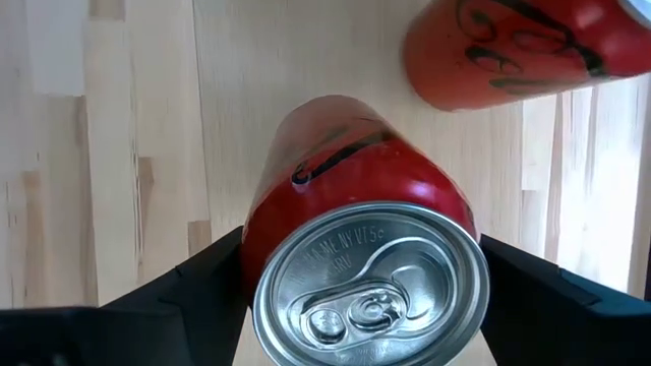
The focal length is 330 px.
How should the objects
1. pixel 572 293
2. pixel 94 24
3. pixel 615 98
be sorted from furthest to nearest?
pixel 615 98
pixel 94 24
pixel 572 293

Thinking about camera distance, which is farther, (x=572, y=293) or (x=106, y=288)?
(x=106, y=288)

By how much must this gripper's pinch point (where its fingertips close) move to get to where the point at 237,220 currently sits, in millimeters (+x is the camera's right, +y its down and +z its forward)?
(-106, 20, 226)

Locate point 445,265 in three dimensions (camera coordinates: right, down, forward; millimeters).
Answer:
(26, 19, 75)

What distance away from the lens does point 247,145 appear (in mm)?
329

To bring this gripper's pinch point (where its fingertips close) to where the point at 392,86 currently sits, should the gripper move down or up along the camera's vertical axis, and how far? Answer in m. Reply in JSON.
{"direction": "up", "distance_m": 0.117}

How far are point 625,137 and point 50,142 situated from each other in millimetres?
611

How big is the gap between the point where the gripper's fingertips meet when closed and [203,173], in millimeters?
258

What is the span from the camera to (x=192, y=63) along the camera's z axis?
0.314 meters

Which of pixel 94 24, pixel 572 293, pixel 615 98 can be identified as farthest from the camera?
pixel 615 98

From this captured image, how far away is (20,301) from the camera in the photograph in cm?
31.5

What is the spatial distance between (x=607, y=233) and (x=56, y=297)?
60.8 centimetres

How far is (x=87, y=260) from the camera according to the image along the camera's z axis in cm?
32.0

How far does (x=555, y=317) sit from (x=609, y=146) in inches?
16.84

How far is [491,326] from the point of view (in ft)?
0.295

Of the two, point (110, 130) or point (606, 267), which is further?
point (606, 267)

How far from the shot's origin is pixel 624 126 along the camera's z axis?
379 mm

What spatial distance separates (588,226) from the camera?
0.387m

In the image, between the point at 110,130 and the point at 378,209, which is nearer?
the point at 378,209

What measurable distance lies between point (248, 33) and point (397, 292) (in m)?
0.312

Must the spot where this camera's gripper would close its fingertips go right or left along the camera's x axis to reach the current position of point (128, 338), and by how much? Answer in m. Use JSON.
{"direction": "left", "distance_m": 0.039}

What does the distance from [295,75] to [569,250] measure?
0.374 meters

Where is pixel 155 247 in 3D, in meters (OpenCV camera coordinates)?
(-0.176, 0.065, 0.327)

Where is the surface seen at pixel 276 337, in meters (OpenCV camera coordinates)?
(-0.013, 0.035, 0.074)

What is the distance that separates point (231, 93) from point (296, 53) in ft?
0.247

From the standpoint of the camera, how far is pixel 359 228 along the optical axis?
70mm

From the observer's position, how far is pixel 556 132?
1.214 ft
